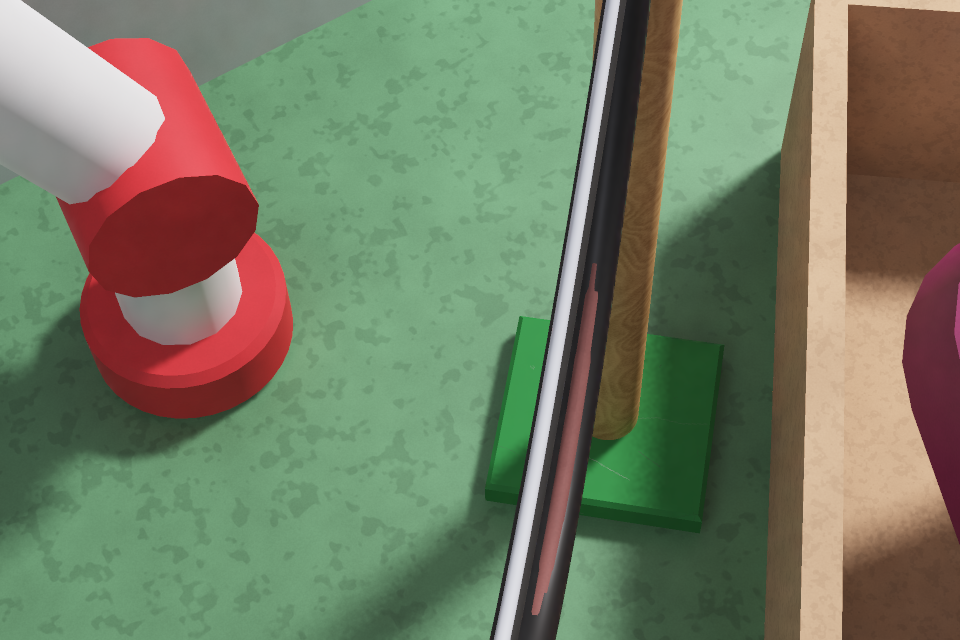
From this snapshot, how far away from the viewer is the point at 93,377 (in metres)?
0.783

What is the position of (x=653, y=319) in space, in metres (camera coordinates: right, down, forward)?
(0.079, 0.000, 0.792)

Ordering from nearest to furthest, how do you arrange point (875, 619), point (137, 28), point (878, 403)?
point (875, 619) → point (878, 403) → point (137, 28)

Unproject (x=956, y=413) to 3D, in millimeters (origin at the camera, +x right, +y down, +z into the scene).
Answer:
(165, 32, 601)

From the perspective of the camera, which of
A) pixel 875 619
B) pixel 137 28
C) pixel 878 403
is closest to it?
pixel 875 619

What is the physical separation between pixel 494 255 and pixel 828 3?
0.192m

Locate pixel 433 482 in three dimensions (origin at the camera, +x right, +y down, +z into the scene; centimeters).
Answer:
(-2.0, 7.0, 75.1)

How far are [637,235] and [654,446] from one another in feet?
0.504

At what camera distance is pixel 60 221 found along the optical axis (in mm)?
829

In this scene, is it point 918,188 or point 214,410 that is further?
point 918,188

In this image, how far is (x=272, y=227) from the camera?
824 millimetres

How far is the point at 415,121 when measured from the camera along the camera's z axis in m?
0.856

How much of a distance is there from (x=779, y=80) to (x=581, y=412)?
0.415 m

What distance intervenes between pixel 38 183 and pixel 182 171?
5.3 cm

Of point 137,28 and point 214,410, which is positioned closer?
point 214,410

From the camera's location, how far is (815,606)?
58.9 cm

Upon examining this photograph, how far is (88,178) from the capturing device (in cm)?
63.6

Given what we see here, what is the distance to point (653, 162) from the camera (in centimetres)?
58.0

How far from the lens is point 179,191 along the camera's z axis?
64.7cm

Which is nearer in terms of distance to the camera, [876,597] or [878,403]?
[876,597]

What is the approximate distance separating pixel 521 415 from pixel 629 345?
8.8 cm

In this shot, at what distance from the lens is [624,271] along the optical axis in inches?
24.86

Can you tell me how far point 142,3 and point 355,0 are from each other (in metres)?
0.127
